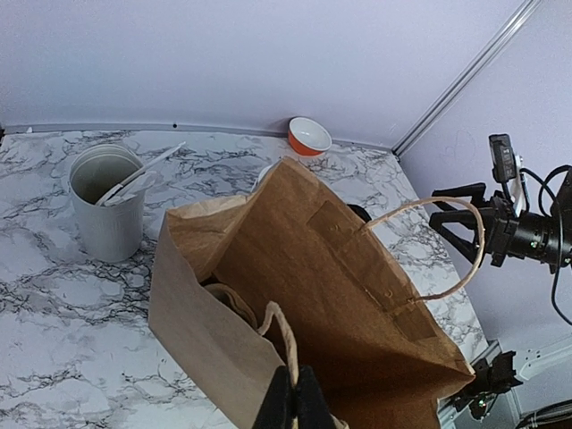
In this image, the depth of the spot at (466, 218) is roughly 29.5 cm.
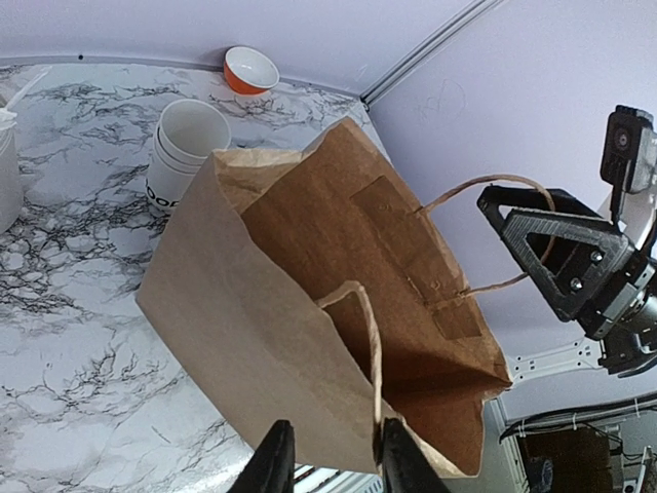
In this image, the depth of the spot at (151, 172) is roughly 38.1 cm.
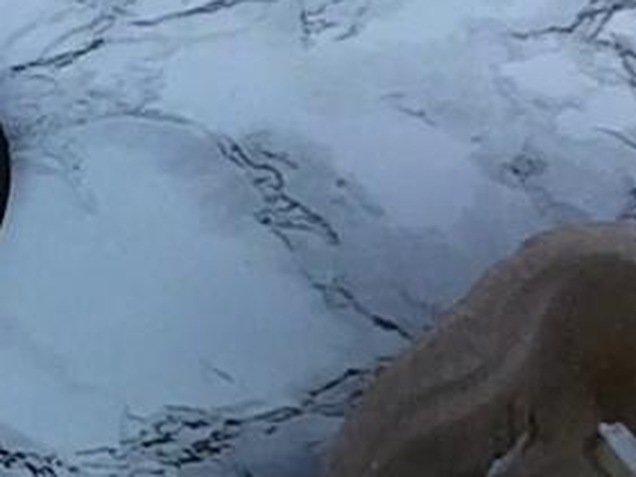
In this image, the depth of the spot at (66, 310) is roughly 19.9 cm.
